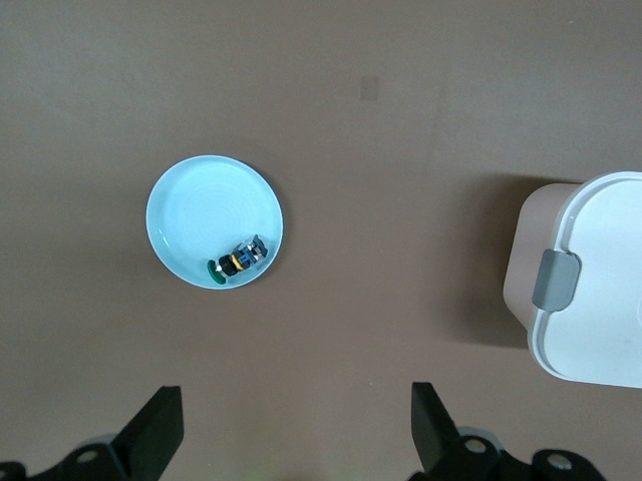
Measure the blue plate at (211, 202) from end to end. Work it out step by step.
Real span ≈ 18.5 cm
Opposite edges: (146, 222), (282, 222)
Apparent span = 282 - 146 = 136 px
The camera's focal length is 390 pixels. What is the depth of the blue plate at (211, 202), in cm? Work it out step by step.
Distance from the camera = focal length · real span / apparent span = 390 · 18.5 / 136 = 53.1 cm
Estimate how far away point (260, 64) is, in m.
0.496
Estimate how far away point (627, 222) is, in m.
0.397
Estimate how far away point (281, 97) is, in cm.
50.5
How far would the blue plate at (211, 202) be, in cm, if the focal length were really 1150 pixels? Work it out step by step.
Distance from the camera = focal length · real span / apparent span = 1150 · 18.5 / 136 = 156.4 cm
